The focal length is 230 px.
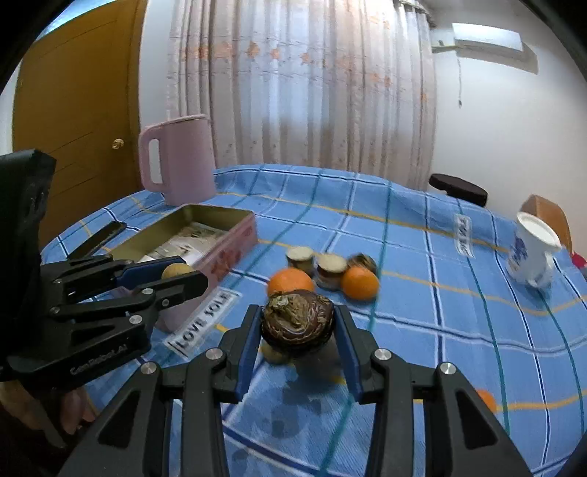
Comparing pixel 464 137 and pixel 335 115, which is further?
pixel 464 137

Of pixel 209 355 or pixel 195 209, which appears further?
pixel 195 209

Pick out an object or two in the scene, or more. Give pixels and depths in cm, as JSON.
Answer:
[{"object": "dark fruit", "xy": [297, 323], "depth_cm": 10.2}]

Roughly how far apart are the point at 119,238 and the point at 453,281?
573mm

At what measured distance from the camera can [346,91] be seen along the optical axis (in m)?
1.18

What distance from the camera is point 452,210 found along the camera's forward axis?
1.143 feet

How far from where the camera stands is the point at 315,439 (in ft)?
0.37

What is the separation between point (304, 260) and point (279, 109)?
1.18m

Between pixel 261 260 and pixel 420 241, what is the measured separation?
0.26 meters

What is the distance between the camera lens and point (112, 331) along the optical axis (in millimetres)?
69

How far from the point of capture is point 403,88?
1440 mm

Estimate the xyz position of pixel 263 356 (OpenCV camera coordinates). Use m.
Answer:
(-0.027, 0.087, 0.174)

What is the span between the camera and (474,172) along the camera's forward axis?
5.620 feet

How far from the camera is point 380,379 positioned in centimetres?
6.7

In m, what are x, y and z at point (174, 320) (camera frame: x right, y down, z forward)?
(-0.118, 0.066, 0.190)

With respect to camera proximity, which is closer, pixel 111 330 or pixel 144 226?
pixel 111 330

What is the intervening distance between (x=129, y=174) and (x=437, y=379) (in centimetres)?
130.2

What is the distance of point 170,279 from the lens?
0.417 feet
